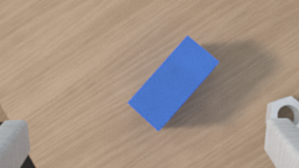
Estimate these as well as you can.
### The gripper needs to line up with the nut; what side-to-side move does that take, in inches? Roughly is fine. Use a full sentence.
I need to move sideways to line up with the nut, and the move is 4 in to the right.

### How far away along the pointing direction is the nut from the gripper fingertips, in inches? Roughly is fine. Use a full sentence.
The gripper's remaining advance to be level with the nut is 4 in.

